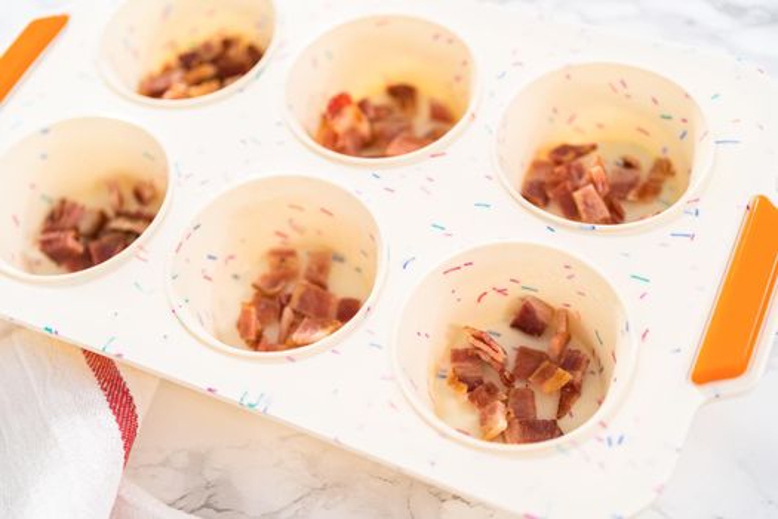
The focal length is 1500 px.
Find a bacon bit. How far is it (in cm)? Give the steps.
Pixel: (531, 430)
Opposite edges: (506, 432), (560, 429)
Size in pixels = sqrt((560 - 506)^2 + (432 - 429)^2) = 54 px
True size ≈ 1.7 cm
Depth = focal length * true size / size in pixels = 1500 * 1.7 / 54 = 47.2 cm
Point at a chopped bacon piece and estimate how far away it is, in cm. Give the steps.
Pixel: (489, 352)
Opposite edges: (469, 326), (511, 381)
Size in pixels = sqrt((511 - 469)^2 + (381 - 326)^2) = 69 px
True size ≈ 2.2 cm
Depth = focal length * true size / size in pixels = 1500 * 2.2 / 69 = 47.8 cm
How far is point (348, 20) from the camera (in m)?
0.541
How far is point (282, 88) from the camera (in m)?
0.521
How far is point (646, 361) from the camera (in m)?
0.443
